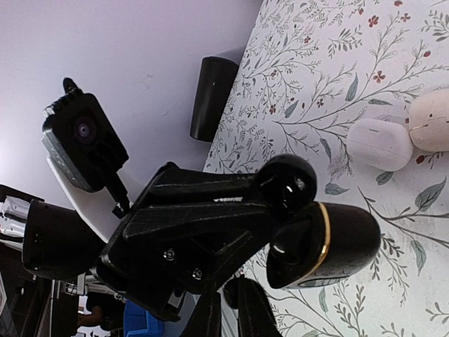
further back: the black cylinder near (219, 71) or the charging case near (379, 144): the black cylinder
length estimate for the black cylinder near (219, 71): 8.2 inches
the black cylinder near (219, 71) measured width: 3.1 inches
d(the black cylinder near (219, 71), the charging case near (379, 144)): 18.0 inches
